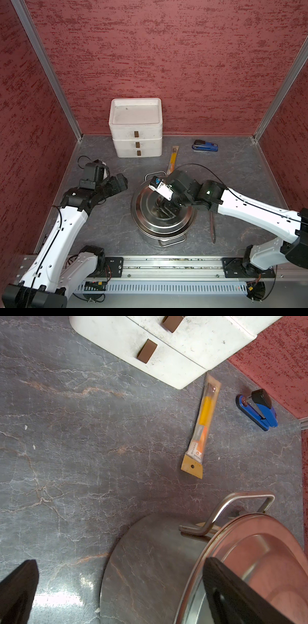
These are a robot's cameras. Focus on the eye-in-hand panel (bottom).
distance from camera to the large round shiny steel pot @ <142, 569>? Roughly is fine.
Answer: 9 in.
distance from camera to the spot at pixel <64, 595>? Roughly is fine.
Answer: 9 in.
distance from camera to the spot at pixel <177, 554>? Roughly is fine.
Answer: 8 in.
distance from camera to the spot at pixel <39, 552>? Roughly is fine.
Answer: 8 in.
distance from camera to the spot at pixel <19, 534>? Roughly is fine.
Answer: 8 in.
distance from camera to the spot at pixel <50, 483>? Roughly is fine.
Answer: 9 in.
